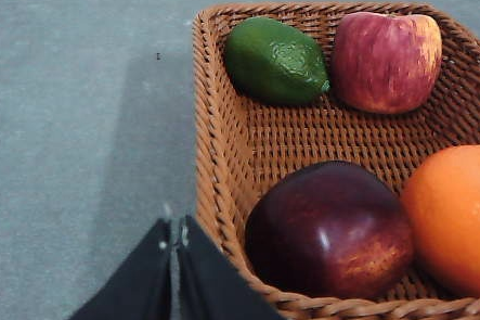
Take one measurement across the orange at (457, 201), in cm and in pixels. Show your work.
Physical size: about 6.5 cm
Edges: (457, 146), (457, 291)
Size in pixels = 291 - 146 = 145 px
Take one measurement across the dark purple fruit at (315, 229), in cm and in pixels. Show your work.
Physical size: about 6.8 cm
Edges: (245, 229), (411, 229)
Size in pixels = 411 - 245 = 166 px
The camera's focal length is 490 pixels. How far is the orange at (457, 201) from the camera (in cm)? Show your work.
Distance = focal length * physical size / size in pixels = 490 * 6.5 / 145 = 22.0 cm
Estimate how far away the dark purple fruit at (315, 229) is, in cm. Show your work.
Distance = focal length * physical size / size in pixels = 490 * 6.8 / 166 = 20.1 cm
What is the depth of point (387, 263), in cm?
19.3
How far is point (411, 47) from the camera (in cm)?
31.6
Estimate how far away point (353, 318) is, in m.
0.162
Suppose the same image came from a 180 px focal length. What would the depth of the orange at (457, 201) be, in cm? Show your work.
Distance = focal length * physical size / size in pixels = 180 * 6.5 / 145 = 8.1 cm
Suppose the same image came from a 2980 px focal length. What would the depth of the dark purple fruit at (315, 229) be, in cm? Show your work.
Distance = focal length * physical size / size in pixels = 2980 * 6.8 / 166 = 122.1 cm
